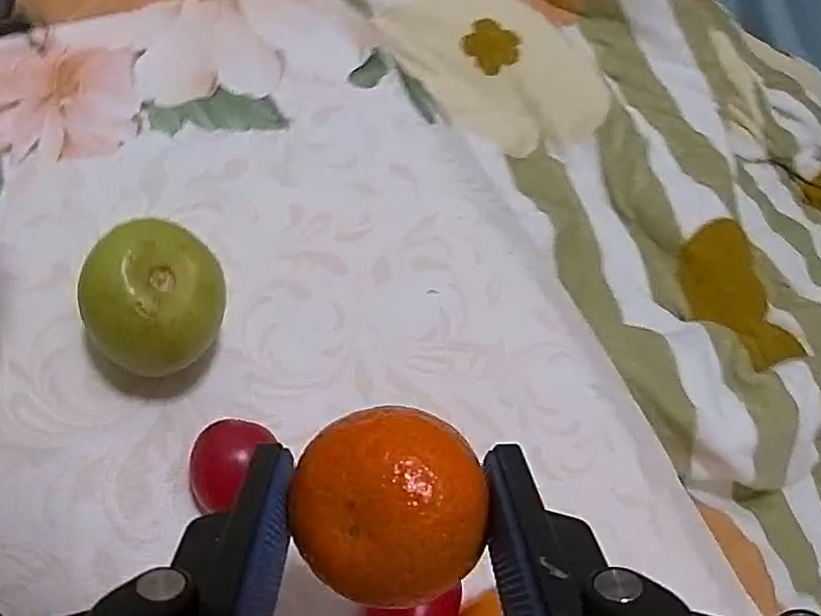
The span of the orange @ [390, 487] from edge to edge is 3 cm.
